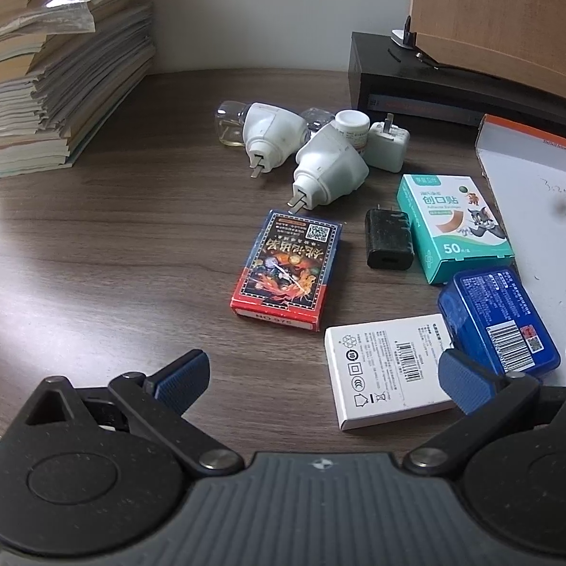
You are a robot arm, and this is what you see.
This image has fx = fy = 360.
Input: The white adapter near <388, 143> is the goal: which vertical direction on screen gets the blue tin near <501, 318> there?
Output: up
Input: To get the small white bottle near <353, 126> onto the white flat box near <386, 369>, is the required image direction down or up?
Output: down
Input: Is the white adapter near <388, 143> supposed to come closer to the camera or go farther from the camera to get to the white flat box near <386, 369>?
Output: closer
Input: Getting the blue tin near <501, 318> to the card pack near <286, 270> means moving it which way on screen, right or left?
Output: left
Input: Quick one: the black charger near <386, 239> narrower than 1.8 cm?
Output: no
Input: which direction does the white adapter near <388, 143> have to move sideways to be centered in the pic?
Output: left
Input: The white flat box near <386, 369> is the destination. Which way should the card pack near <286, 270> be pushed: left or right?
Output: right
